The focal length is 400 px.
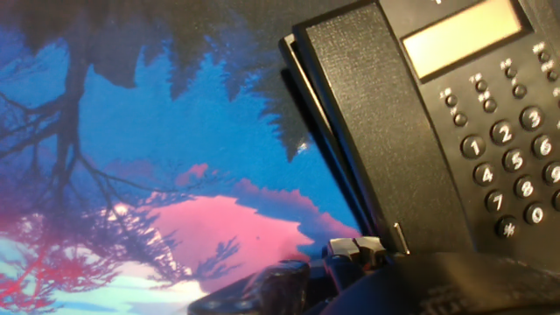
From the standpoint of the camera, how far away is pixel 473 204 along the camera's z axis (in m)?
0.224

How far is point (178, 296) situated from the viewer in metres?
0.263

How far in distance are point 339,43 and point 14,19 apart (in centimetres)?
24.4

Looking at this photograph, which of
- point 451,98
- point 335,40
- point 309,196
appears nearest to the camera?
point 335,40

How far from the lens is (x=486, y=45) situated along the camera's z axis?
22.3cm

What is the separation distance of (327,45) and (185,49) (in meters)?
0.126

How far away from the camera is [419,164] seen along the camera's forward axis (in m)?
0.204

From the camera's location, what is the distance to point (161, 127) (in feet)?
0.897

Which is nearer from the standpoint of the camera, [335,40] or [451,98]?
[335,40]

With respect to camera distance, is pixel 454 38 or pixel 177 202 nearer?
pixel 454 38

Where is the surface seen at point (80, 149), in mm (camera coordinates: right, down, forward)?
(-141, -8, 275)

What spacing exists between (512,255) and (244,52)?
8.30 inches

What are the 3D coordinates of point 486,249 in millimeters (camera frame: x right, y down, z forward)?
(115, 52, 229)

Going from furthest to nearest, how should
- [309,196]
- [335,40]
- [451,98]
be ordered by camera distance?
1. [309,196]
2. [451,98]
3. [335,40]

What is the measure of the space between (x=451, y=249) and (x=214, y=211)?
0.148m

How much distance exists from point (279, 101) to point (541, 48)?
15.6 cm

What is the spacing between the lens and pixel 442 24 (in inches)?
8.80

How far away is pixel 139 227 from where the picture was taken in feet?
0.880

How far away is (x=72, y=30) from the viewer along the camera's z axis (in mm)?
282

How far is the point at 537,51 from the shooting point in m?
0.220

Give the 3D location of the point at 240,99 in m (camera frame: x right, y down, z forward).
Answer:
(-0.031, -0.042, 0.273)

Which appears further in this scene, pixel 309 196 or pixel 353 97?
pixel 309 196
